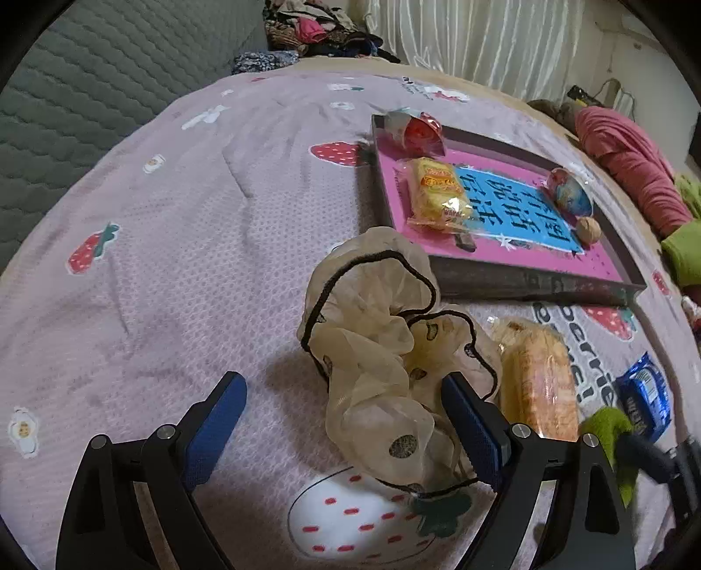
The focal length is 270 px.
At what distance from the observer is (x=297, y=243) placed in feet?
0.558

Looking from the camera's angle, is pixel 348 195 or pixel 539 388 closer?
pixel 539 388

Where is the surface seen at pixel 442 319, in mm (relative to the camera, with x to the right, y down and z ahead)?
(35, 7, 95)

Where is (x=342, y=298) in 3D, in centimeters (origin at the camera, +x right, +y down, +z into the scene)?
(-0.1, 0.0, 8.2)

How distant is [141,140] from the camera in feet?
0.859

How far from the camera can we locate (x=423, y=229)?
18.9 cm

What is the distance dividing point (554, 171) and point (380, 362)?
34.2cm

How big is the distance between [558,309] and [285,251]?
0.208m

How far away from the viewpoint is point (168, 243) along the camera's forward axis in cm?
15.9

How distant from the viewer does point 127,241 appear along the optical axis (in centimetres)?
15.3

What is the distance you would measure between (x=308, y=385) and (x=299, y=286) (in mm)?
58

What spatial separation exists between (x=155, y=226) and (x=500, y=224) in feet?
0.951

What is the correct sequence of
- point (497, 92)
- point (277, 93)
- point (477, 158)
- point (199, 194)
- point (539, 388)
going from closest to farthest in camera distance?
1. point (539, 388)
2. point (199, 194)
3. point (477, 158)
4. point (277, 93)
5. point (497, 92)

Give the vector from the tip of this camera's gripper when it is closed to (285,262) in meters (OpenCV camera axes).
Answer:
(-0.037, -0.057, 0.029)

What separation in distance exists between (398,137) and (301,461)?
0.929 ft

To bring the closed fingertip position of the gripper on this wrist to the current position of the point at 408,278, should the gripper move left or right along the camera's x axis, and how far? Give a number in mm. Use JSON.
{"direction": "right", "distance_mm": 21}

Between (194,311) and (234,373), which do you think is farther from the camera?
(194,311)

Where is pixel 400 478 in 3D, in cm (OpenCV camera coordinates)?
(1.8, 6.0, 7.5)

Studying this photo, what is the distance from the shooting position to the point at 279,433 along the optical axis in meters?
0.101

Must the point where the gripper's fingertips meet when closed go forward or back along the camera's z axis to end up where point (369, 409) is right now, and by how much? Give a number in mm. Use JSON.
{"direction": "back", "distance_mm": 53}

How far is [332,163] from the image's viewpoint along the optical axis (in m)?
0.238

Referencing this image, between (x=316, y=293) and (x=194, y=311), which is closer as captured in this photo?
(x=316, y=293)

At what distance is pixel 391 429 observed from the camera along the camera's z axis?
7.6 cm

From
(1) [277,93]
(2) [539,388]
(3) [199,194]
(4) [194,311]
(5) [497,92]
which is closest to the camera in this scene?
(2) [539,388]

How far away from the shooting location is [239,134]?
26.7cm

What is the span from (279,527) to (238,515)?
1.7 cm

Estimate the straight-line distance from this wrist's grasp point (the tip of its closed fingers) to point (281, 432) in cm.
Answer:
4.4
